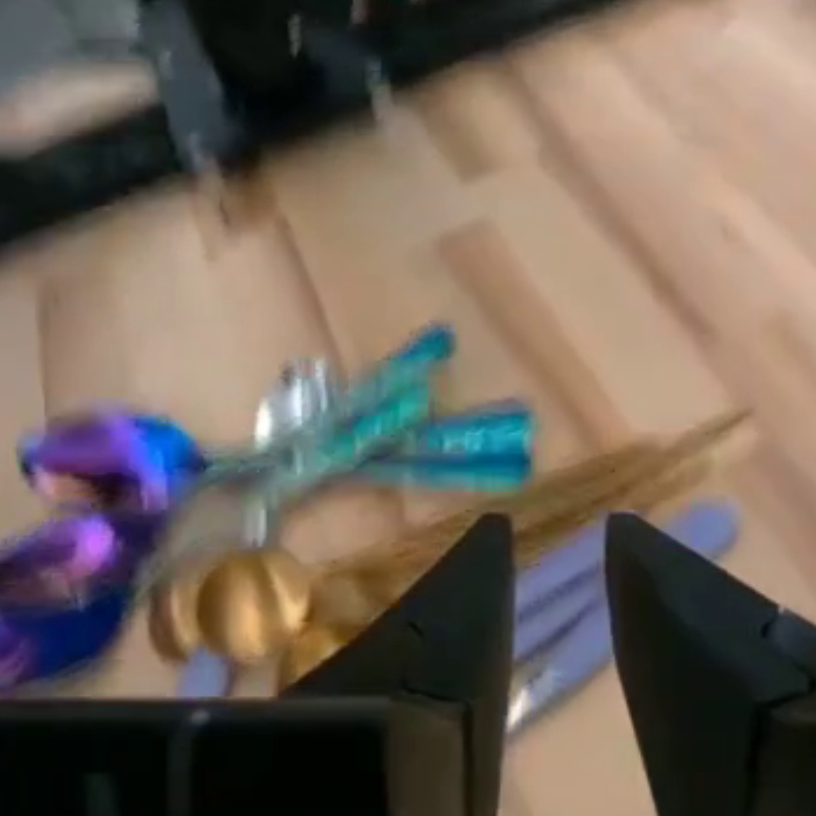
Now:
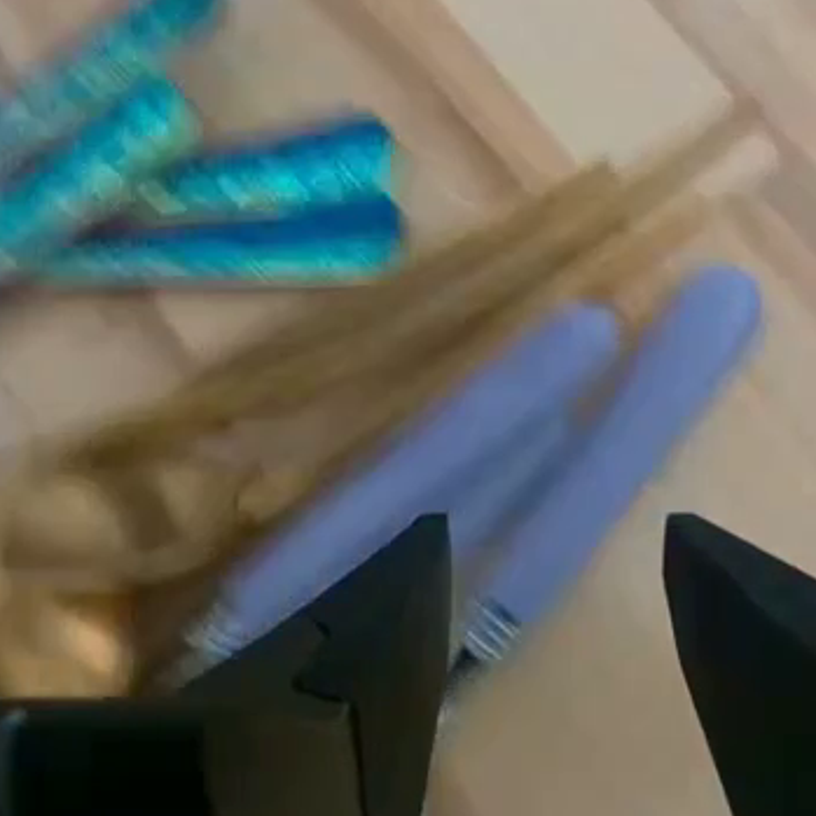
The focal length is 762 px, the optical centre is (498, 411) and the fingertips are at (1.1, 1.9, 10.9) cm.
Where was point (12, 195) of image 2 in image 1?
[339, 435]
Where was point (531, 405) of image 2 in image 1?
[586, 567]
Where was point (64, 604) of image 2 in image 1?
[333, 638]
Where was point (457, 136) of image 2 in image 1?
[571, 419]
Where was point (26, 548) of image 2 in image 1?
[322, 608]
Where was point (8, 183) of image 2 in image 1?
[338, 429]
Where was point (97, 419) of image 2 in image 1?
[361, 553]
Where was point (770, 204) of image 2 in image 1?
[753, 466]
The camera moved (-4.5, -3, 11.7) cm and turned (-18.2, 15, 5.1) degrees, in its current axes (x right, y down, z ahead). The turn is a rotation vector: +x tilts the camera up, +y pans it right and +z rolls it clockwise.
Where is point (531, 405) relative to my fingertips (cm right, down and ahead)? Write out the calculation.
In image 1: (586, 567)
Lens distortion: small
Without the rotation = (586, 567) rotated by (18.2, -15, -5.1) degrees = (387, 322)
Shift in x = 387 - 531 = -144 px
Pixels from centre = 387 - 498 = -111 px
Depth = (focal length × move right - pixels from centre × move ahead) / shift = (762 × (-4.5) - (-111) × 11.7) / (-144) = (-3429 - (-1298.7)) / (-144) = -2130.3 / (-144) = 14.8 cm
Right of the camera = (x - centre x) × depth / focal length = (531 - 498) × 14.8 / 762 = 0.6 cm
Down from the camera = (y - centre y) × depth / focal length = (405 - 411) × 14.8 / 762 = -0.1 cm
Offset = (right, down, depth) - fingertips = (0.6, -0.1, 14.8) - (1.1, 1.9, 10.9) = (-0.5, -2.0, 3.9) cm
Between the fingers? no
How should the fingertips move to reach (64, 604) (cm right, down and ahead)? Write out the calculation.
In image 1: (333, 638)
Lens distortion: small
Without the rotation = (333, 638) rotated by (18.2, -15, -5.1) degrees = (130, 421)
Shift in y = 421 - 604 = -183 px
Pixels from centre = 421 - 411 = 10 px
Depth = (focal length × move down - pixels from centre × move ahead) / shift = (762 × (-3) - 10 × 11.7) / (-183) = (-2286 - 117) / (-183) = -2403 / (-183) = 13.1 cm
Right of the camera = (x - centre x) × depth / focal length = (64 - 498) × 13.1 / 762 = -7.5 cm
Down from the camera = (y - centre y) × depth / focal length = (604 - 411) × 13.1 / 762 = 3.3 cm
Offset = (right, down, depth) - fingertips = (-7.5, 3.3, 13.1) - (1.1, 1.9, 10.9) = (-8.6, 1.4, 2.2) cm
Between the fingers? no
